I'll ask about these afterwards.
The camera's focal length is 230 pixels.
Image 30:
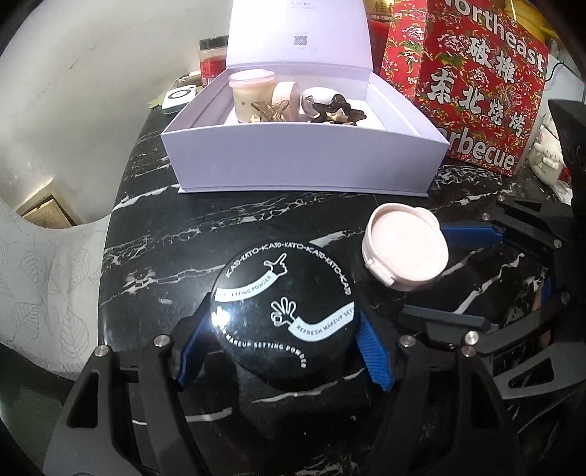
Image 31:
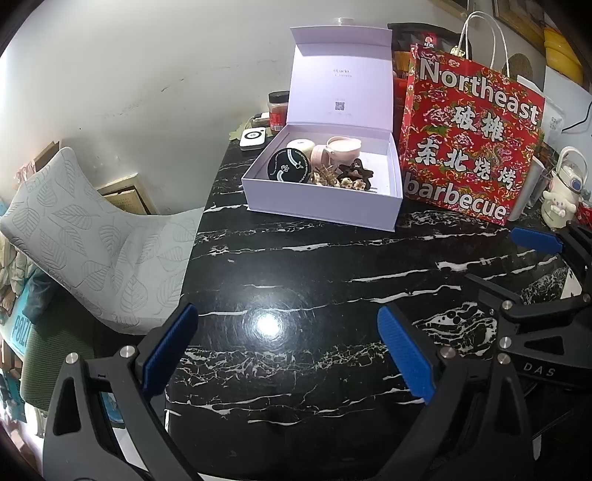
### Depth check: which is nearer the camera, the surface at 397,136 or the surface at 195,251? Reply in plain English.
The surface at 195,251, by the look of it.

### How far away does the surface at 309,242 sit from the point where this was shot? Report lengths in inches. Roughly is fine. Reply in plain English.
Roughly 12 inches from the viewpoint.

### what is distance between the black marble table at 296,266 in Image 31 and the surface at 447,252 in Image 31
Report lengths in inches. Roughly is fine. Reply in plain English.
Just about 8 inches.

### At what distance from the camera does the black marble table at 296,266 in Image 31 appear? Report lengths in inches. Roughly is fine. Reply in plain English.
I'd say 11 inches.

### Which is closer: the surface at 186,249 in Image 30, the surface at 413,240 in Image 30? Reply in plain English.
Should be the surface at 413,240 in Image 30.

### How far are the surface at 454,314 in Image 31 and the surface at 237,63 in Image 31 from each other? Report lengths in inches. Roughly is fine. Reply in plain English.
29 inches

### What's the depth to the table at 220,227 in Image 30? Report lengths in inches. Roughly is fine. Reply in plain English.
Around 6 inches.

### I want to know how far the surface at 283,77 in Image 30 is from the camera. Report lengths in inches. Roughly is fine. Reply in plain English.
11 inches, roughly.

